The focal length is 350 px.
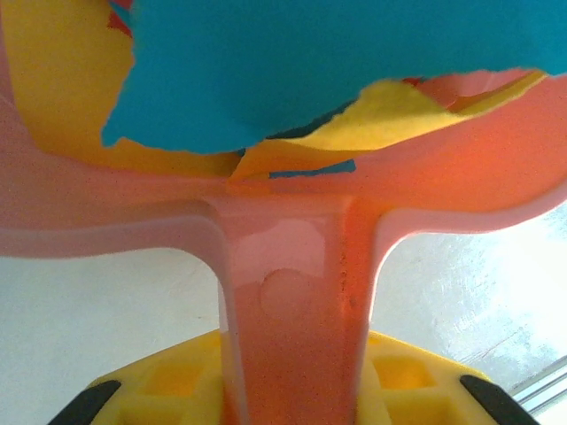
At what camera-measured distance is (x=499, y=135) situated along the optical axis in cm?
7.4

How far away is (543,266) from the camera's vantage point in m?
0.168

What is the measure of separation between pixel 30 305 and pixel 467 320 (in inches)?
7.13

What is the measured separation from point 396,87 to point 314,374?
0.173 ft

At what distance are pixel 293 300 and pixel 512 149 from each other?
0.055 metres

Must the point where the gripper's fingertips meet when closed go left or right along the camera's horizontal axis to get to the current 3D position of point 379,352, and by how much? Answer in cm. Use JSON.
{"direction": "right", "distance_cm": 1.9}

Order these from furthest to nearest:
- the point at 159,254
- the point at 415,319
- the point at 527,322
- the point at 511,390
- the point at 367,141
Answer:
the point at 511,390 > the point at 527,322 > the point at 415,319 > the point at 159,254 > the point at 367,141

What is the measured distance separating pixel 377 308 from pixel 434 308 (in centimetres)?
3.2

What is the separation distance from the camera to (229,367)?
66 mm

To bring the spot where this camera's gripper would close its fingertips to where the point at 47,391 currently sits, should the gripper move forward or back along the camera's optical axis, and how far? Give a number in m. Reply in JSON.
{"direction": "forward", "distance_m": 0.023}

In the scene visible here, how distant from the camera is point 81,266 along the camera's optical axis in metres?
0.097

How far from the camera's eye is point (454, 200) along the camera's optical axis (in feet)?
0.219

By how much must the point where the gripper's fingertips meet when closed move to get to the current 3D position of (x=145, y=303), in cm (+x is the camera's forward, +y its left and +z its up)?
(1.6, 4.5, 0.6)

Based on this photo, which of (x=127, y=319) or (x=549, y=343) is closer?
(x=127, y=319)

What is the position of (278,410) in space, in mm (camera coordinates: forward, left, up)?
(66, 1, -38)

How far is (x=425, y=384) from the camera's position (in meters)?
0.069

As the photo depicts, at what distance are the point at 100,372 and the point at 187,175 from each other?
0.092 meters

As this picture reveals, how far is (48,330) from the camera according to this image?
0.343 ft

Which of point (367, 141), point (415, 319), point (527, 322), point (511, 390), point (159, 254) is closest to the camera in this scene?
point (367, 141)

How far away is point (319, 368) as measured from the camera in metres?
0.065

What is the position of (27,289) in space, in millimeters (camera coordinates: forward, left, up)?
(96, 71, -22)

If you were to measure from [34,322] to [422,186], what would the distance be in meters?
0.113

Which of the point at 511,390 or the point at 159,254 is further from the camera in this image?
the point at 511,390

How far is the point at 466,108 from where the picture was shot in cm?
6.2

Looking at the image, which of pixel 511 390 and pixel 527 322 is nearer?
pixel 527 322

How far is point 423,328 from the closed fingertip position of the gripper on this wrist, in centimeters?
9.8

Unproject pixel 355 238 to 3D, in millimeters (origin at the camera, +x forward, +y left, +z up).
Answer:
(62, -13, -5)
